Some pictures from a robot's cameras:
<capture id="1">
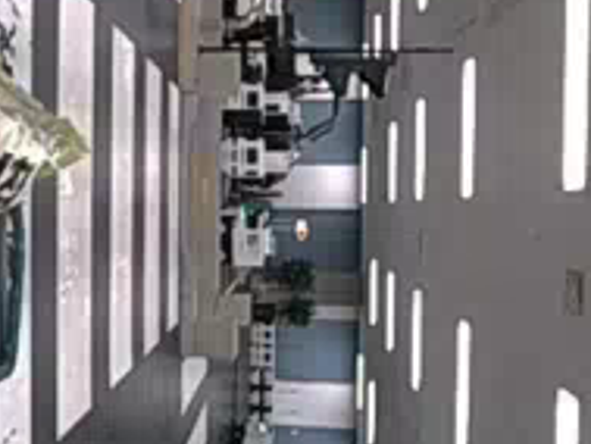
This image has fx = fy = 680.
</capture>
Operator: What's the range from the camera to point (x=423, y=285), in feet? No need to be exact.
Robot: 28 ft
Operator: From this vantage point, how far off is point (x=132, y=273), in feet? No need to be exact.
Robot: 15 ft
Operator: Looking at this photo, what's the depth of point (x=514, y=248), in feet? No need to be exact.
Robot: 17 ft
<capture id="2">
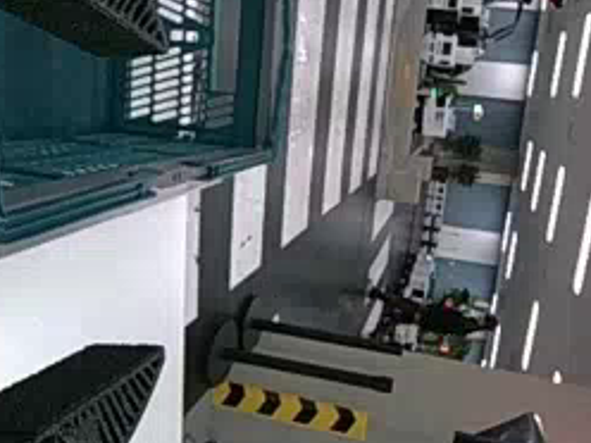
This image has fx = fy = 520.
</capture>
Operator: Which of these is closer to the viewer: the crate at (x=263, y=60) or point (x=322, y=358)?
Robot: the crate at (x=263, y=60)
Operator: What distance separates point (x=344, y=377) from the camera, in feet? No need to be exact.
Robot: 8 ft
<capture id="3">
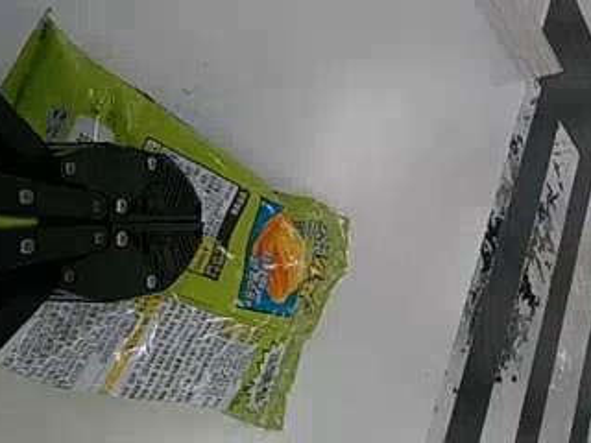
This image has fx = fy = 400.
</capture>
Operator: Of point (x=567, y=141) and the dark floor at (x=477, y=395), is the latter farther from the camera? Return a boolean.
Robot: false
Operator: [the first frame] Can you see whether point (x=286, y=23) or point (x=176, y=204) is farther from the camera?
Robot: point (x=286, y=23)
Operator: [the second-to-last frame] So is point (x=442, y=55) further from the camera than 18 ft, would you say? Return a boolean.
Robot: true
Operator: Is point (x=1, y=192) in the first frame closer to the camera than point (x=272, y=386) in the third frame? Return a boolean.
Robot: false
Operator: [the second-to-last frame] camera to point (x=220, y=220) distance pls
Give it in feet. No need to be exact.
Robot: 8 ft
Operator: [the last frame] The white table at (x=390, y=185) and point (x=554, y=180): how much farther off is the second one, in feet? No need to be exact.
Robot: 7 ft
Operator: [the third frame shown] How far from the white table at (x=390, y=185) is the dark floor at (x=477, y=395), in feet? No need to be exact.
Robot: 6 ft
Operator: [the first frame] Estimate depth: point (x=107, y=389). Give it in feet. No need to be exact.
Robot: 13 ft
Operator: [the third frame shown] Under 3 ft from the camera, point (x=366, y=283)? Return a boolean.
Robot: true
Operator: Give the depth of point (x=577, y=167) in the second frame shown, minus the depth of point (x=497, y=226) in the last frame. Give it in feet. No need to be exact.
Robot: 16 ft
